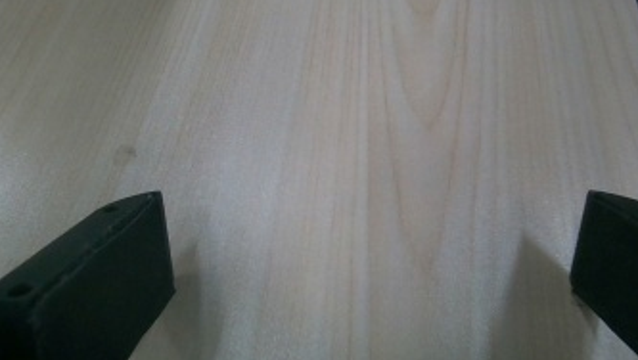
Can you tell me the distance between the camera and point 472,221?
0.342 ft

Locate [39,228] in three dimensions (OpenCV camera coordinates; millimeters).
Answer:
(-70, 12, 105)

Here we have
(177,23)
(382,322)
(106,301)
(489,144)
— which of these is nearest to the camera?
(106,301)

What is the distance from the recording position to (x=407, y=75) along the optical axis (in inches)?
4.91

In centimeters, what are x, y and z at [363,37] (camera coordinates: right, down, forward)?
(1.4, -4.5, 13.2)

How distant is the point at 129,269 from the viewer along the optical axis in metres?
0.070

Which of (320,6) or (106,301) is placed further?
(320,6)

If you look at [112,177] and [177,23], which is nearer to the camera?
[112,177]

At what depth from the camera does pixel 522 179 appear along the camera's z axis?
4.30 inches

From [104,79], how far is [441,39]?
104 millimetres

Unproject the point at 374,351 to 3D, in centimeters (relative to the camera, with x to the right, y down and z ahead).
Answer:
(1.2, 3.8, 9.1)

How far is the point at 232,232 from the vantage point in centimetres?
10.4

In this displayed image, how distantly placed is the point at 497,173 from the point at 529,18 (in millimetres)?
62

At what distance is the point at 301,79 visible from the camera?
0.125 metres

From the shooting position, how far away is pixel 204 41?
5.19 inches

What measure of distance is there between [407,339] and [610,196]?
0.166ft

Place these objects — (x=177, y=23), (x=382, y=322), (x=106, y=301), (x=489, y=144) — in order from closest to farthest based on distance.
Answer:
(x=106, y=301) < (x=382, y=322) < (x=489, y=144) < (x=177, y=23)

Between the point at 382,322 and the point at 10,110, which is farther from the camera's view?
the point at 10,110

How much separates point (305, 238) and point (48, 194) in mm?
68

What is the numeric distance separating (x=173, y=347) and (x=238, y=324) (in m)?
0.015

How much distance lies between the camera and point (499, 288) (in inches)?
3.81

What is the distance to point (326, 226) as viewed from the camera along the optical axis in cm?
10.4

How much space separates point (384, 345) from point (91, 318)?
0.059 metres
